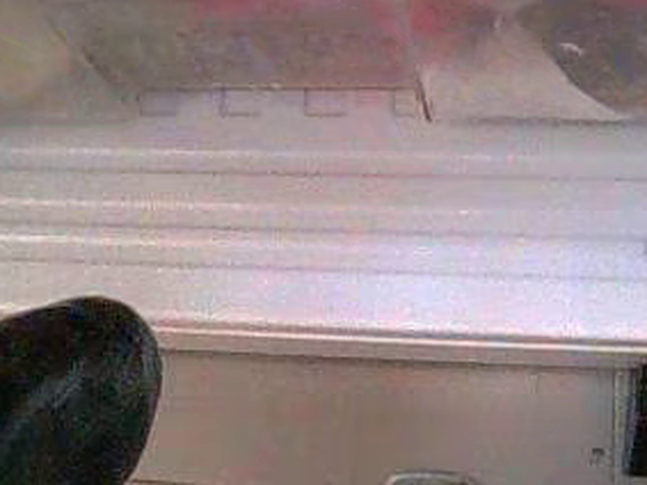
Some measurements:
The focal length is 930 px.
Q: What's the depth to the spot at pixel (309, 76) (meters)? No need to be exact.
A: Looks like 0.55 m.
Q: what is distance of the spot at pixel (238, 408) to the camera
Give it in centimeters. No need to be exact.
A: Roughly 63 cm from the viewpoint.
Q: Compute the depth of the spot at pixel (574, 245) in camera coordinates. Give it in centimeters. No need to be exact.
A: Maybe 51 cm.
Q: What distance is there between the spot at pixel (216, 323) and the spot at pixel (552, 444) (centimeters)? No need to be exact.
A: approx 22 cm
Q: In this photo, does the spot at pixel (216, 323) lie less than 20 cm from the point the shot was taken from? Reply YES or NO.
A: NO
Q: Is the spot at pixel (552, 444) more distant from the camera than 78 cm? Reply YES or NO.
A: NO
